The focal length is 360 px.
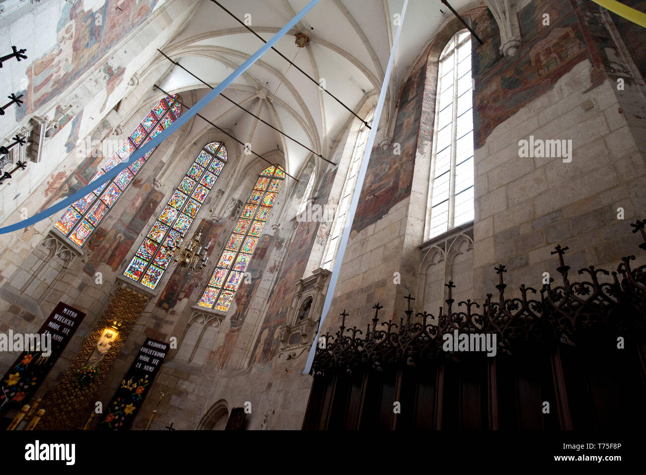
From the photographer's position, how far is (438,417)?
11.2ft

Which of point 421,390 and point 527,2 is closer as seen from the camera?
point 421,390

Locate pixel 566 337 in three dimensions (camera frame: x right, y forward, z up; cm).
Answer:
(200, 294, -82)

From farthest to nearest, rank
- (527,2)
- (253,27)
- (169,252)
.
(169,252), (253,27), (527,2)

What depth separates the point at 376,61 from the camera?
36.2 ft

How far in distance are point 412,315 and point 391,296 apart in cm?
43

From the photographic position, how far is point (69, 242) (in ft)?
36.1

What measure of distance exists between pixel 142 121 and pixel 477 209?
43.2 ft

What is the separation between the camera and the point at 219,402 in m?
8.96

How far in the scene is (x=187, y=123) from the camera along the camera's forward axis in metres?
15.7

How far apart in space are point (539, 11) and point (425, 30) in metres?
4.48

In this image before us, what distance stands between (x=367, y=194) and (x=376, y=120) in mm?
3517

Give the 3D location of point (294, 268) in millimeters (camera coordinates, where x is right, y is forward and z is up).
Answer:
(-821, 10297, -900)

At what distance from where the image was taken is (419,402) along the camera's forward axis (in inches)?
150

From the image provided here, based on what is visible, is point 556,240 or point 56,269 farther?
point 56,269

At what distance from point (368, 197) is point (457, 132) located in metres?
2.31

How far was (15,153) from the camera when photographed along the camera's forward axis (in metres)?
5.87

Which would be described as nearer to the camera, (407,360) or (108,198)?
(407,360)

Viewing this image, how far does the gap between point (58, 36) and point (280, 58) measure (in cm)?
907

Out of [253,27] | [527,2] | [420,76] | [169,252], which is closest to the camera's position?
[527,2]

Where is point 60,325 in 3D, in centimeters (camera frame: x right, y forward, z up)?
(-750, 1023, -251)

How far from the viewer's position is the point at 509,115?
5.41m

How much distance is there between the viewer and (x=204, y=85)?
13.6m
